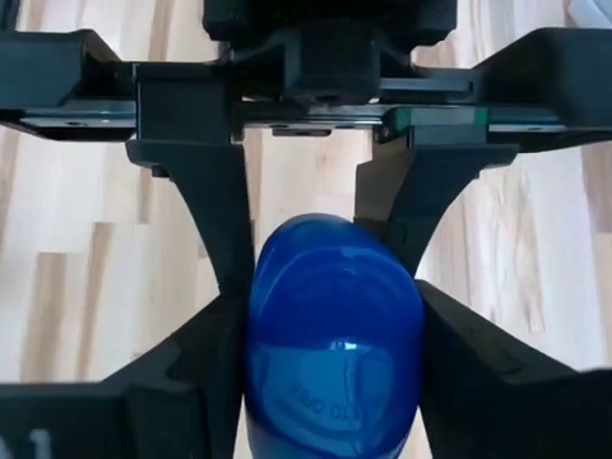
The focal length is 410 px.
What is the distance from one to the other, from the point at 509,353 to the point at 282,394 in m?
0.04

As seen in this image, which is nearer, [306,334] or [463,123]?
[306,334]

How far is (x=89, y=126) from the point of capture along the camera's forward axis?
108 millimetres

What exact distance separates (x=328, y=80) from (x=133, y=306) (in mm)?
266

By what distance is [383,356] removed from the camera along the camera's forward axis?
8.2cm

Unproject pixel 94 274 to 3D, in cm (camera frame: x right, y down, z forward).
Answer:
(-16.2, 3.5, 30.7)

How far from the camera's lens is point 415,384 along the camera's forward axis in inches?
3.31

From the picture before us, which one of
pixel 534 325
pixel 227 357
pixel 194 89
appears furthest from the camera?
pixel 534 325

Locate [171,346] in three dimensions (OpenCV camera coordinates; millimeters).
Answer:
(-23, 20, 69)

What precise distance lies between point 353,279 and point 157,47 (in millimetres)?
335

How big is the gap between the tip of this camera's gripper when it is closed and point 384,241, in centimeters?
2.7

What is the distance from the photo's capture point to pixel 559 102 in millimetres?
100

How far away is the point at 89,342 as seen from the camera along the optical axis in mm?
297

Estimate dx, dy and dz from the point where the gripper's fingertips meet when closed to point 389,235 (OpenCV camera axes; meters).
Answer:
(0.020, -0.017, 0.011)

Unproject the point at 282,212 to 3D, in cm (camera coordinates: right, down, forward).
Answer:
(-1.9, -1.3, 32.4)

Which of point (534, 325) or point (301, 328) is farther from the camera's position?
point (534, 325)

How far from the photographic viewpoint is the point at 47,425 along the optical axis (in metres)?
0.04

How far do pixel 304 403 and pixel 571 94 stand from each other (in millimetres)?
91

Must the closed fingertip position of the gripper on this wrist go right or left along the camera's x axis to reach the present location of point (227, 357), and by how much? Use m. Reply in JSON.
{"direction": "left", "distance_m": 0.018}

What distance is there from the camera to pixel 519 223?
13.08 inches

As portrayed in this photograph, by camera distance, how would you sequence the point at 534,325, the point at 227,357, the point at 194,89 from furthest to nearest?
the point at 534,325, the point at 194,89, the point at 227,357

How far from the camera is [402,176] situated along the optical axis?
113 mm

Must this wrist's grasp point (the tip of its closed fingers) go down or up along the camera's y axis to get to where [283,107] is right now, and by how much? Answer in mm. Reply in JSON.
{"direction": "up", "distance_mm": 54}

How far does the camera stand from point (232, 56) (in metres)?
0.10

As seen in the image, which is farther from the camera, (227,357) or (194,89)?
(194,89)

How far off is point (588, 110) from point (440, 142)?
0.107 ft

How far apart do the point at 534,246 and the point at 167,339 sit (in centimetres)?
32.6
